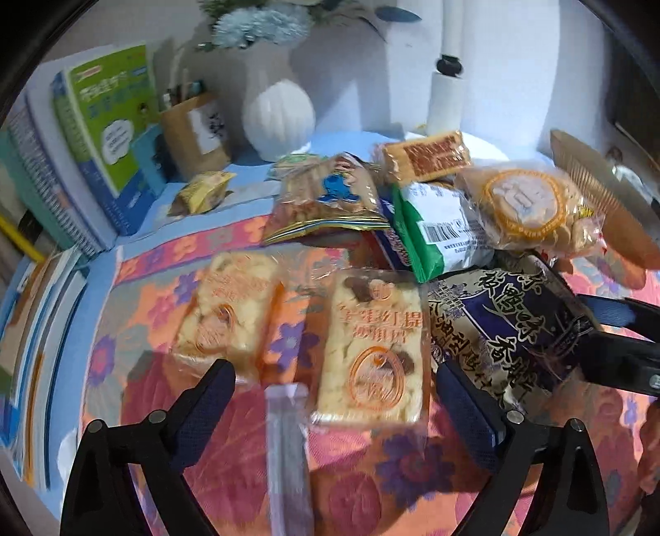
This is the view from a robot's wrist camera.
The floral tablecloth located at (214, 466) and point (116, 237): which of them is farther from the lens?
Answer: Point (116, 237), by depth.
